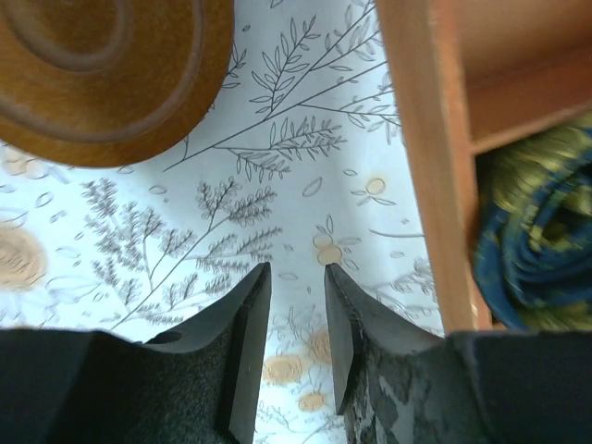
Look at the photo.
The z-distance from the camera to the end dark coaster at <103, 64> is 13 cm.
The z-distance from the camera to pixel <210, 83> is 13 cm.
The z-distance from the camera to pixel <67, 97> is 13 cm.
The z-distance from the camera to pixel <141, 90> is 13 cm.
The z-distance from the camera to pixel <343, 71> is 14 cm.
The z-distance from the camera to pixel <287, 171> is 16 cm.
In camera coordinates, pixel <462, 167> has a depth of 11 cm.
